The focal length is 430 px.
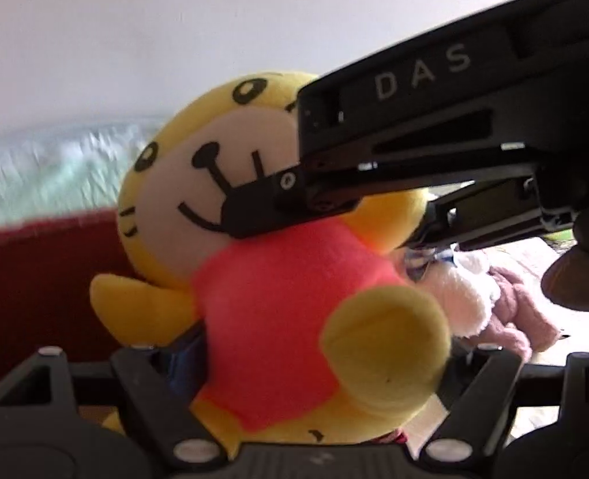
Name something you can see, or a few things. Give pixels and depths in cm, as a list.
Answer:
- red container (24,276): 23.4 cm
- pink shirt (289,299): 12.5 cm

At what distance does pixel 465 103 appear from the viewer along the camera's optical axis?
0.068 metres

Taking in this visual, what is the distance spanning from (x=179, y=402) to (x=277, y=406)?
0.158 feet

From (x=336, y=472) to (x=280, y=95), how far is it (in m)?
0.132

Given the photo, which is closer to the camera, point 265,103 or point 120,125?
point 265,103

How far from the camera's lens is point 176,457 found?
0.061 metres

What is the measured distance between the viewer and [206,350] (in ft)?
0.429

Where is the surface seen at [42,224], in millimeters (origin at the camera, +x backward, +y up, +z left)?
(-224, 7, 150)

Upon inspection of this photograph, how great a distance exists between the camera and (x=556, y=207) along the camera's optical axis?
0.332 ft

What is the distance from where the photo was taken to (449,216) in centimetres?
16.3

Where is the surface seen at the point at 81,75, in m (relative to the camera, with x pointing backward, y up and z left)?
(-0.543, 0.236, 0.318)

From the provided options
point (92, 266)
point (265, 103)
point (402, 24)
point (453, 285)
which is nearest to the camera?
point (265, 103)

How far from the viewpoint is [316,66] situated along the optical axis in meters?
0.708

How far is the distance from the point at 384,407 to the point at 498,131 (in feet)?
0.256

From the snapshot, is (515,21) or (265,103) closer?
(515,21)

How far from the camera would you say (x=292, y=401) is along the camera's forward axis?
0.119 meters

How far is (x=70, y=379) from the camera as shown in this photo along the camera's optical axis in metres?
0.083

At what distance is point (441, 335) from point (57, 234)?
221mm
